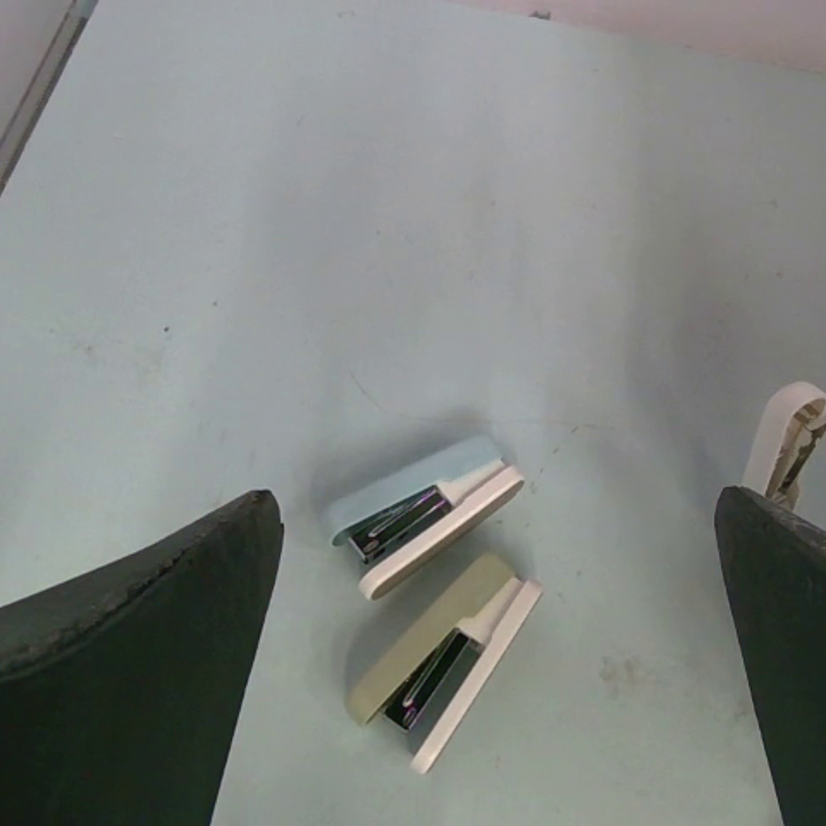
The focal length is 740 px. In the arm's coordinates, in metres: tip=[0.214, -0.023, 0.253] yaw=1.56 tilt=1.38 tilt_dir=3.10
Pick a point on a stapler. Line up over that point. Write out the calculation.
Stapler: pixel (789, 437)
Where the gripper would land: (426, 680)
Error right in the image ≈ 0.162 m
Error up in the image ≈ 0.103 m
Image right, in the arm's axes = (cos(yaw), sin(yaw)) = (cos(1.56), sin(1.56)) = (0.011, 1.000)
Image up, in the arm's axes = (-sin(yaw), cos(yaw)) = (-1.000, 0.011)
Move = error right × image right + error up × image up = 0.162 × (0.011, 1.000) + 0.103 × (-1.000, 0.011) = (-0.101, 0.163) m
New position = tip + move = (0.214, -0.023) + (-0.101, 0.163) = (0.113, 0.140) m
Distance to move = √((-0.101)² + 0.163²) = 0.192 m
Lined up to begin with (within 0.02 m)? 0.192 ≥ 0.02, so no
